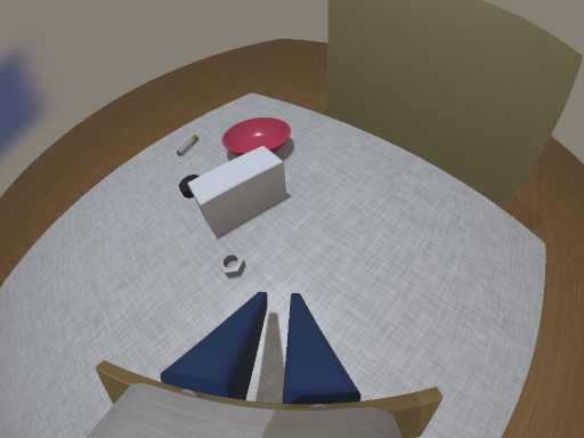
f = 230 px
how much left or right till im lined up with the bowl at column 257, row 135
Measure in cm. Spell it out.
left: five centimetres

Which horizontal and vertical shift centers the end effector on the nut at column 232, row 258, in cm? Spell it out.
left: five centimetres; up: one centimetre

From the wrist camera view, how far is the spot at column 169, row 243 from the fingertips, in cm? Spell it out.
fourteen centimetres

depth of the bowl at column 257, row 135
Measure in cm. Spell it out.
thirty-one centimetres

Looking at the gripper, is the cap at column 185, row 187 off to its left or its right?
left

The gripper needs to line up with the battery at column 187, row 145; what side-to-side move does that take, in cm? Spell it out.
left: fifteen centimetres

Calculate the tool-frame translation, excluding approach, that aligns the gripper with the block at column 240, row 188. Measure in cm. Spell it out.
left: four centimetres; up: eight centimetres

